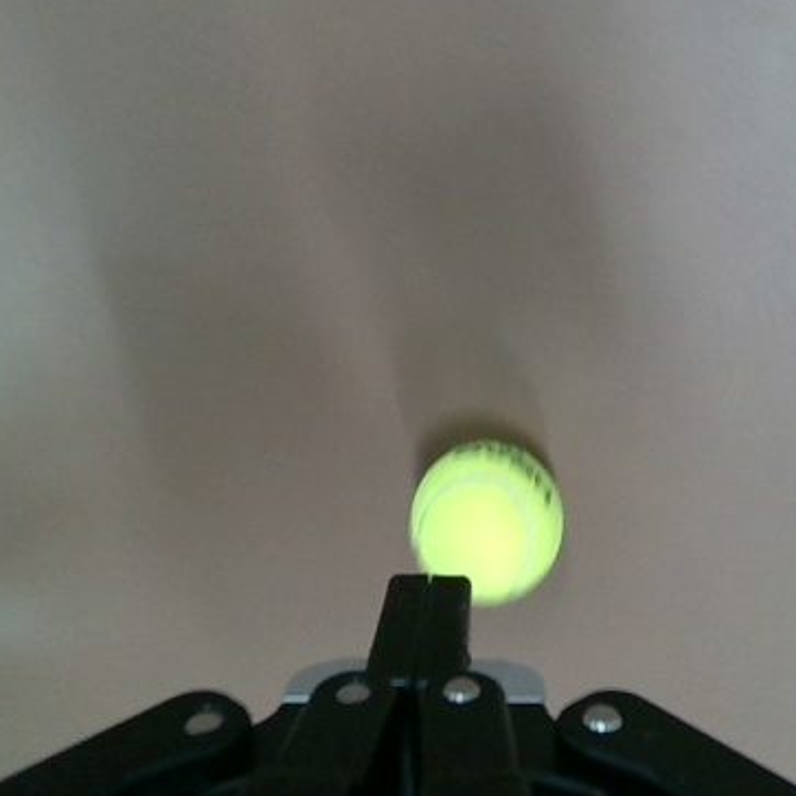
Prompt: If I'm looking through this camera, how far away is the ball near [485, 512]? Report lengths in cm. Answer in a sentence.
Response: The ball near [485, 512] has a depth from the camera of 33.9 cm.

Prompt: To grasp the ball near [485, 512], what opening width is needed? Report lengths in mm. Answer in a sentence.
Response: The ball near [485, 512] has a width of 63 mm.

